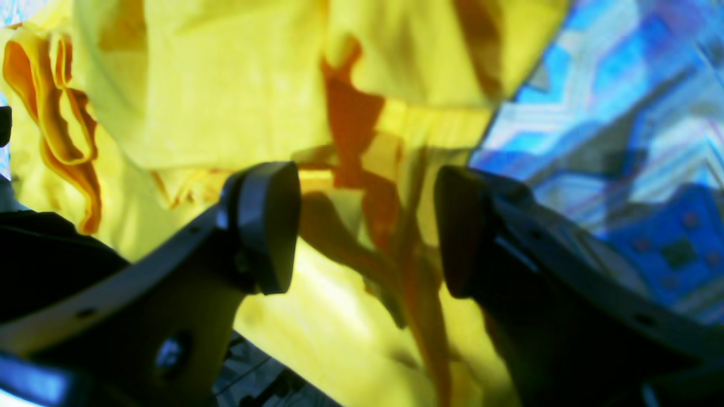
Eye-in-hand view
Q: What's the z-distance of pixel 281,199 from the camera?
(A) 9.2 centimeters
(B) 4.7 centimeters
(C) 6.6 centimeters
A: A
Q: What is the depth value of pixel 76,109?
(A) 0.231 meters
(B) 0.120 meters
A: A
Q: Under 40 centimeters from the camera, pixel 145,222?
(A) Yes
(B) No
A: A
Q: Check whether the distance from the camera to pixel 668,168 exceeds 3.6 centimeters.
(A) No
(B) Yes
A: B
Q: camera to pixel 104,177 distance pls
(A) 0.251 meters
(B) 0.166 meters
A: A
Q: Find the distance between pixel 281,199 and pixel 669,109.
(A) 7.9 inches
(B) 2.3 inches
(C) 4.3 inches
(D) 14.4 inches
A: C
